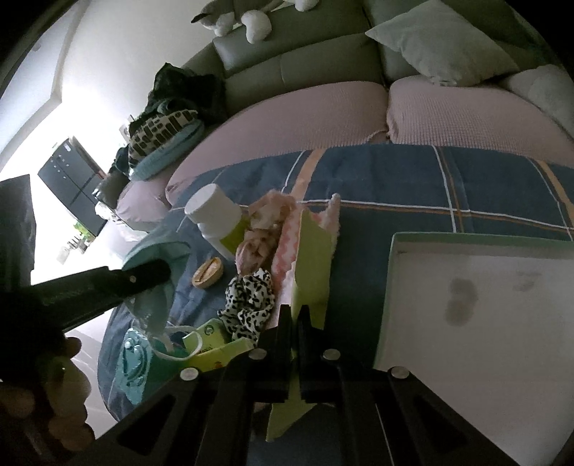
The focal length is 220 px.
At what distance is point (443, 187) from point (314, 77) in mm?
764

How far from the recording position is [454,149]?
246 mm

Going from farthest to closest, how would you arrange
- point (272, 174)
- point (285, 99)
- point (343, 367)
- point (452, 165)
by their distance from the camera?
1. point (285, 99)
2. point (272, 174)
3. point (452, 165)
4. point (343, 367)

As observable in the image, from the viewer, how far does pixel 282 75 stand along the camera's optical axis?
27.57 inches

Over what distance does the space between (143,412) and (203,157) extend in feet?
2.37

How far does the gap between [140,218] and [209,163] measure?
2.372 ft

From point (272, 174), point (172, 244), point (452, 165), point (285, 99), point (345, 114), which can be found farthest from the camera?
point (285, 99)

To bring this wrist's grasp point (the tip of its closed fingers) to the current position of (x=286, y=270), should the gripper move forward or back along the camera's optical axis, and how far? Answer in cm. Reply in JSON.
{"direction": "forward", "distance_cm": 9.5}

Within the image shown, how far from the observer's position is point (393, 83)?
0.57 metres

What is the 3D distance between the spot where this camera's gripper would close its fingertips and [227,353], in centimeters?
7.4

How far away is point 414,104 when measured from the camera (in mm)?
378

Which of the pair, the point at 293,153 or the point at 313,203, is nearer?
the point at 313,203

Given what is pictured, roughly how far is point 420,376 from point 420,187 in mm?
212

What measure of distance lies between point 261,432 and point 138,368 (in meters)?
0.13

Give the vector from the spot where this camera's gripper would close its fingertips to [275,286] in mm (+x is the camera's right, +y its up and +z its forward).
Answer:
(-17, 3, 91)

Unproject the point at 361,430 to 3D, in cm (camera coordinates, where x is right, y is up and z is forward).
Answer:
(1.8, -4.7, 4.2)

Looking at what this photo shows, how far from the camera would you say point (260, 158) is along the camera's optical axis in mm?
434

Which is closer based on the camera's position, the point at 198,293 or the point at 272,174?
the point at 198,293

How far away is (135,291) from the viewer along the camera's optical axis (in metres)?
0.12

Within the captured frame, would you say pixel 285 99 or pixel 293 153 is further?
pixel 285 99

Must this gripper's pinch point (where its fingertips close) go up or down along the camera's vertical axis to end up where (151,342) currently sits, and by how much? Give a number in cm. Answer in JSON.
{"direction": "down", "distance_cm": 3.3}

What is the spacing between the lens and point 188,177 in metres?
0.64

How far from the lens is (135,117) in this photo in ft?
4.17

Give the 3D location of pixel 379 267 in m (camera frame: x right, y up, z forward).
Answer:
(0.085, -0.014, 0.201)

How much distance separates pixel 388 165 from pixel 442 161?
0.09 meters

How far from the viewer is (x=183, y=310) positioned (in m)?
0.27

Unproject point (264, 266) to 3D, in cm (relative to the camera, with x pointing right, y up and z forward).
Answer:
(-2.9, -1.5, 24.9)
